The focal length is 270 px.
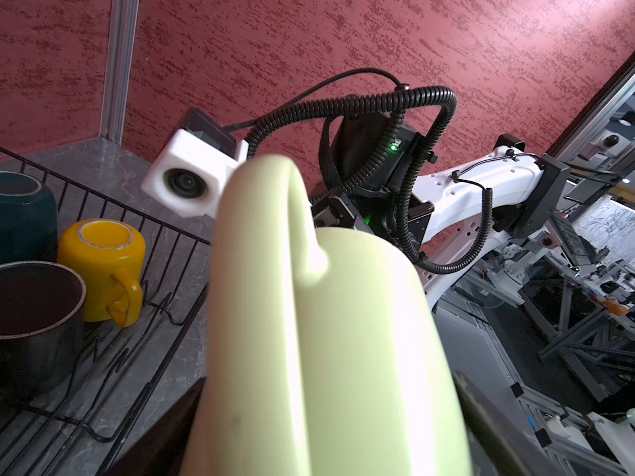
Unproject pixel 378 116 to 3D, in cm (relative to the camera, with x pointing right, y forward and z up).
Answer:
(4.3, 18.4, 7.9)

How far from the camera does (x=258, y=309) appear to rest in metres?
0.061

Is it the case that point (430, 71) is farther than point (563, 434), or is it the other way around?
point (563, 434)

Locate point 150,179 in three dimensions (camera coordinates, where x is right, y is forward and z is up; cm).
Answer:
(-8.4, 13.8, 2.7)

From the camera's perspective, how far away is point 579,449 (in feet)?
2.038

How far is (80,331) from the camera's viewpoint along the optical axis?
0.275 metres

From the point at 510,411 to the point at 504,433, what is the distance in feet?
2.591

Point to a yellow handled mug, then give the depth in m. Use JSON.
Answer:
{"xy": [102, 268], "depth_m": 0.307}

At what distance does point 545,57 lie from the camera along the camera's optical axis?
0.563m

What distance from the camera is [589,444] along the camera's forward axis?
0.697m

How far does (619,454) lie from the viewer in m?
0.668

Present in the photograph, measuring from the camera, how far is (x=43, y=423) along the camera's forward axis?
28.1 centimetres

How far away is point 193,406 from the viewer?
0.288ft

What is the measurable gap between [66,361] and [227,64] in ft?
2.013

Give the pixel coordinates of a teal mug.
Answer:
(4, 214)

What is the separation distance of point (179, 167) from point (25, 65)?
0.608m

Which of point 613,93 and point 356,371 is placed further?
point 613,93

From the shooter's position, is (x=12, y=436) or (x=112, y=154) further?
(x=112, y=154)

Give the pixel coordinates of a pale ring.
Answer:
(16,321)

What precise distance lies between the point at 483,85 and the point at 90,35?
852mm
